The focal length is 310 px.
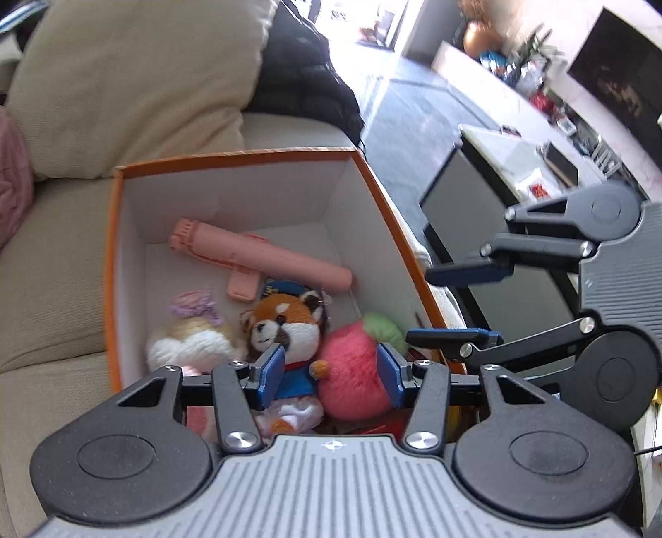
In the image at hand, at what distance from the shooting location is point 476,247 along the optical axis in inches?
29.87

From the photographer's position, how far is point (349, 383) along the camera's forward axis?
227 millimetres

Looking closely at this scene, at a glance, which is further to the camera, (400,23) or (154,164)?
(400,23)

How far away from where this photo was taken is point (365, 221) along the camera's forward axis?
0.296 metres

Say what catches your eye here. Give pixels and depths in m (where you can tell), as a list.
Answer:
- pink fuzzy ball (352, 372): 0.229 m
- beige sofa (54, 269)
- black jacket (306, 70): 0.527 m
- large beige cushion (137, 78): 0.322 m
- pink selfie stick (265, 257): 0.296 m
- orange box (111, 257): 0.179 m

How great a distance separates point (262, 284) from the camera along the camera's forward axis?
0.316 m

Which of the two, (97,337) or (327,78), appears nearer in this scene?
(97,337)

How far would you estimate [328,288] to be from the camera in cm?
31.6

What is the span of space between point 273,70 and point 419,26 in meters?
2.535

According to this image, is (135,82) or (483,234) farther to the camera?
(483,234)

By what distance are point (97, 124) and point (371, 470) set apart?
52.7cm

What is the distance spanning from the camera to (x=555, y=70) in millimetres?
1412

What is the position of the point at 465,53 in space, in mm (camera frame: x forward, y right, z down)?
(1924, 1138, -1914)

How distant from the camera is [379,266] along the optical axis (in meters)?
0.285

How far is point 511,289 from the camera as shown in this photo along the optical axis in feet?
2.197

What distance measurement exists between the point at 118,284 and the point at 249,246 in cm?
13.6

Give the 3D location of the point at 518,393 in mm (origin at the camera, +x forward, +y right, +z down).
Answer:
(77, 57, 35)

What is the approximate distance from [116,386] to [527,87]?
2689 mm
